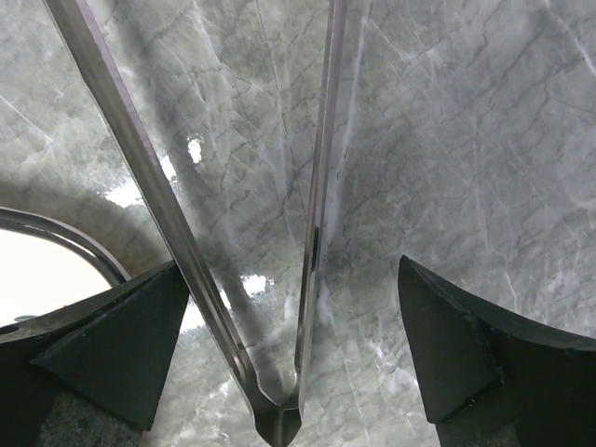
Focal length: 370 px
**Question:** Depth of the spot at pixel x=235, y=229 from the viewer?
1: 226 millimetres
2: 149 millimetres
3: 344 millimetres
**Answer:** 2

**Question:** The spot at pixel x=278, y=48 is less than 90 millimetres from camera, true?
1: No
2: Yes
**Answer:** 1

**Question:** Tell me the distance from the camera to the spot at pixel x=455, y=108.
1: 274 millimetres
2: 133 millimetres
**Answer:** 2

**Question:** Tell me which of the spot at pixel x=464, y=362 and the spot at pixel x=70, y=259 is more distant from the lens.
1: the spot at pixel x=70, y=259
2: the spot at pixel x=464, y=362
**Answer:** 1

**Question:** 230 millimetres: is the spot at pixel x=446, y=334 farther than that from the camera?
1: Yes
2: No
**Answer:** 2

**Question:** Distance of the spot at pixel x=60, y=383 from the lens?
1: 115 millimetres
2: 29 millimetres
3: 72 millimetres
4: 45 millimetres
**Answer:** 3

